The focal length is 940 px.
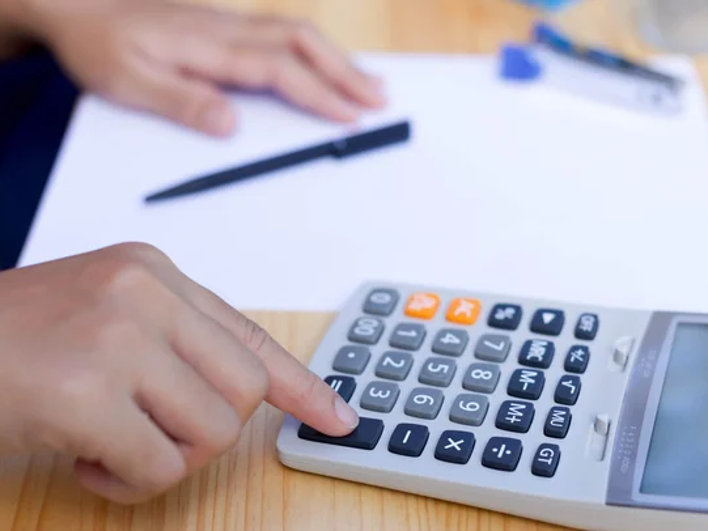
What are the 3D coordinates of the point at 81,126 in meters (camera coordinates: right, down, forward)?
(-0.18, -0.09, 0.62)

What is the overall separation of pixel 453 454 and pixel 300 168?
0.87 ft

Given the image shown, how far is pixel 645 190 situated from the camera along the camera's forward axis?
556 millimetres

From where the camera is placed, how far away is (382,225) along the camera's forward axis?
533mm

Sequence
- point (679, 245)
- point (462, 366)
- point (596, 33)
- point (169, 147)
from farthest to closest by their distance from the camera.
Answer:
point (596, 33) → point (169, 147) → point (679, 245) → point (462, 366)

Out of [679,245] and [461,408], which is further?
[679,245]

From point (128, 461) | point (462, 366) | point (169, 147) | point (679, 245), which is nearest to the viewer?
point (128, 461)

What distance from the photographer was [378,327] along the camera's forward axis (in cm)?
43

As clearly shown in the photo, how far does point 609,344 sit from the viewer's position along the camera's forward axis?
41 cm

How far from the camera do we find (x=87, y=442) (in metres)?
0.34

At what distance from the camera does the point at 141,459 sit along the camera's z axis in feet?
1.13

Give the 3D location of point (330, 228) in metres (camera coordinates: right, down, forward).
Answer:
(-0.01, -0.02, 0.53)

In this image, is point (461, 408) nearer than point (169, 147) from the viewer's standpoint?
Yes

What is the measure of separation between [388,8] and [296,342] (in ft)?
1.30

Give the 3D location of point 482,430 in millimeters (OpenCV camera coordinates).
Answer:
(51, 66, 375)

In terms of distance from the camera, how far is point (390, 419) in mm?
386

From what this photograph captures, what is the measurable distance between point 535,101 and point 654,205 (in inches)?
5.4

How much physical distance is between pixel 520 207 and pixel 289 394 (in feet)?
0.73

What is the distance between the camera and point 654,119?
621mm

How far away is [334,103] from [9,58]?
11.2 inches

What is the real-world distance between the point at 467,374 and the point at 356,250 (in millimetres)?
136

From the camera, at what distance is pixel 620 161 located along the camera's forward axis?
583 millimetres
